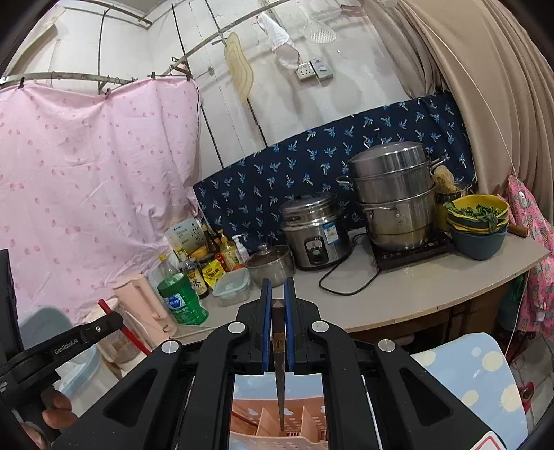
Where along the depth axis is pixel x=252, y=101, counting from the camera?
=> roughly 997 millimeters
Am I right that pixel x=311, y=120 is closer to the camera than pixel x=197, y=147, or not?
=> yes
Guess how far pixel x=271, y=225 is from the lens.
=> roughly 1136 millimeters
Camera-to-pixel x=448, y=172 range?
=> roughly 581 millimeters
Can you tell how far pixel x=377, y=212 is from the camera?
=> roughly 596 millimeters
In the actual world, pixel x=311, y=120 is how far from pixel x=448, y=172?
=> roughly 688 millimeters
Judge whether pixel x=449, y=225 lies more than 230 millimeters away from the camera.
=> yes
